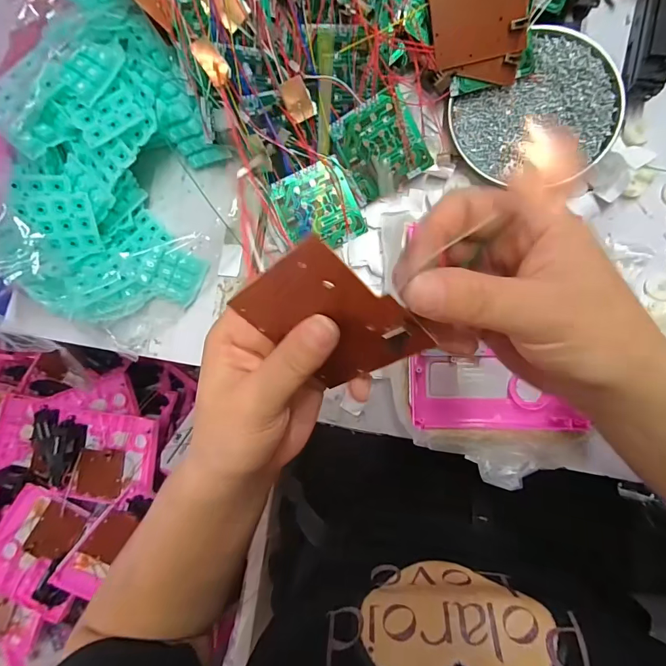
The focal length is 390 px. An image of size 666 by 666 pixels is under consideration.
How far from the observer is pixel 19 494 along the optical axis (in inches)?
26.34

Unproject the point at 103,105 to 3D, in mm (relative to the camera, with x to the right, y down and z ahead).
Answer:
(-184, -185, 328)

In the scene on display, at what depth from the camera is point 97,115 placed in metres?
0.329

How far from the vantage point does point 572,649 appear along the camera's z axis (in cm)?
19.8

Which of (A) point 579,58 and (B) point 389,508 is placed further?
(B) point 389,508

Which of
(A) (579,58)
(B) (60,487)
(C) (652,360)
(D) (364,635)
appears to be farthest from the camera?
(B) (60,487)

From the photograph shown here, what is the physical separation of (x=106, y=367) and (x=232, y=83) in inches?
23.15

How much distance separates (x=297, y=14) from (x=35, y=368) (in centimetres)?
73.2

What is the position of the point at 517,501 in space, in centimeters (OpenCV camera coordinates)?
(18.8, 16.9, 38.7)

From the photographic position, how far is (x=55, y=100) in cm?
32.5

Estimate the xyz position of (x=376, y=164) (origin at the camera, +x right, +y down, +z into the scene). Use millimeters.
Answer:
(40, -149, 338)

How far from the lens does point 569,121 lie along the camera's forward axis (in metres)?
0.315

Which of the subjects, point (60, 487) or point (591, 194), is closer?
point (591, 194)

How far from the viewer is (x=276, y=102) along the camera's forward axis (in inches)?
12.61

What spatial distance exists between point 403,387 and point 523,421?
97 millimetres

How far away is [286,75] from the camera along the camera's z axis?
31.1 cm

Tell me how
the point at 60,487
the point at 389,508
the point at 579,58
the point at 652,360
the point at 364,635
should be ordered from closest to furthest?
the point at 652,360, the point at 364,635, the point at 579,58, the point at 389,508, the point at 60,487

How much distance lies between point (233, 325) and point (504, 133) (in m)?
0.294

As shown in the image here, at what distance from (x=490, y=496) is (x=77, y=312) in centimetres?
42.7

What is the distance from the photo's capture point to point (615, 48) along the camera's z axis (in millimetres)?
314

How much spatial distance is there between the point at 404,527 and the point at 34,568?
1.912 ft

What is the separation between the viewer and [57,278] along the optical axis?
35.3cm

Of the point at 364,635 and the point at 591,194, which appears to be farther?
the point at 591,194
